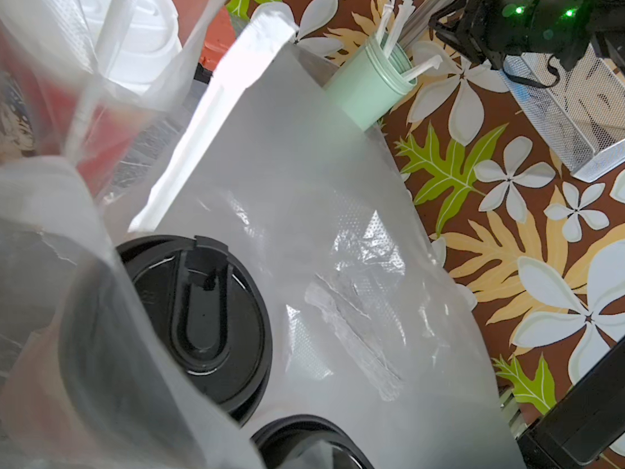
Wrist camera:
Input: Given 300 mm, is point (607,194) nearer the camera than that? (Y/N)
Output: N
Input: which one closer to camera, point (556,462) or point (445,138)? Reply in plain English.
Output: Of point (445,138) and point (556,462), the one nearer the lens is point (556,462).
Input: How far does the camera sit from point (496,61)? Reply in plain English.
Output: Measured from the camera, point (496,61) is 494 mm away.
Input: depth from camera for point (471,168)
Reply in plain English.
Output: Point (471,168) appears at a camera distance of 786 mm.
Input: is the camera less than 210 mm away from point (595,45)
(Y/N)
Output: N
